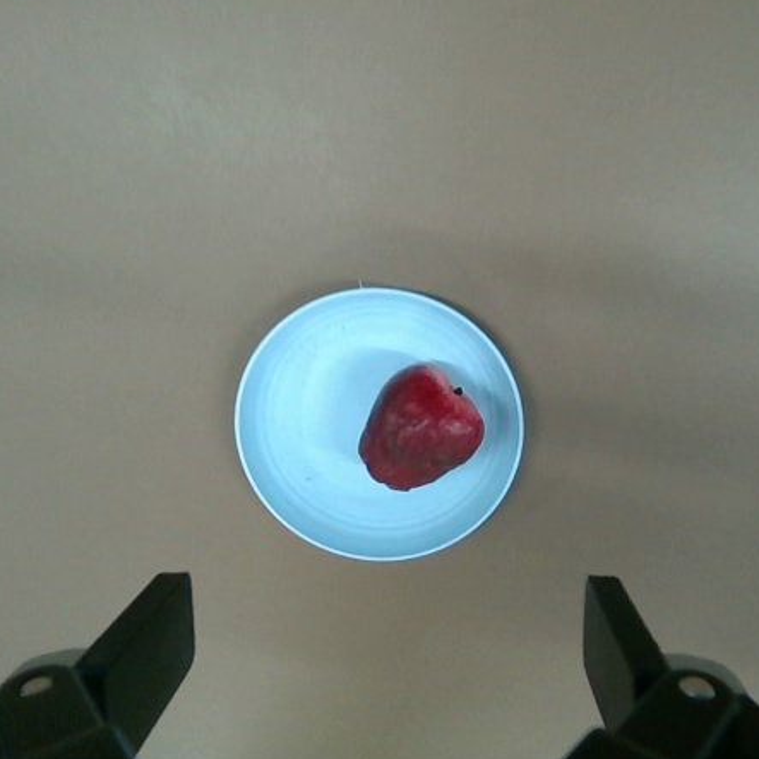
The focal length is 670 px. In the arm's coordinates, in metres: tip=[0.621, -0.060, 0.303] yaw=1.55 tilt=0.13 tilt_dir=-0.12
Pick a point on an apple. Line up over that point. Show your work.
Apple: pixel (422, 427)
Going straight down, the gripper lands at: (418, 376)
Offset right in the image: about 0.002 m
Offset up in the image: about -0.023 m
Image right, in the arm's axes = (cos(yaw), sin(yaw)) = (cos(1.55), sin(1.55)) = (0.021, 1.000)
Image up, in the arm's axes = (-sin(yaw), cos(yaw)) = (-1.000, 0.021)
Move = offset right * image right + offset up * image up = 0.002 * (0.021, 1.000) + (-0.023) * (-1.000, 0.021) = (0.023, 0.002) m
Target = tip + move = (0.621, -0.060) + (0.023, 0.002) = (0.644, -0.058) m
Distance to move = sqrt(0.023^2 + 0.002^2) = 0.023 m
Lined up to begin with (within 0.02 m)? 0.023 >= 0.02, so no
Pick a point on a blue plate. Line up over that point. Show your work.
Blue plate: pixel (297, 441)
Going straight down, the gripper lands at: (418, 376)
Offset right in the image: about -0.091 m
Offset up in the image: about -0.062 m
Image right, in the arm's axes = (cos(yaw), sin(yaw)) = (cos(1.55), sin(1.55)) = (0.021, 1.000)
Image up, in the arm's axes = (-sin(yaw), cos(yaw)) = (-1.000, 0.021)
Move = offset right * image right + offset up * image up = -0.091 * (0.021, 1.000) + (-0.062) * (-1.000, 0.021) = (0.060, -0.092) m
Target = tip + move = (0.621, -0.060) + (0.060, -0.092) = (0.681, -0.152) m
Distance to move = sqrt(0.060^2 + (-0.092)^2) = 0.110 m
Lined up to begin with (within 0.02 m)? 0.110 >= 0.02, so no
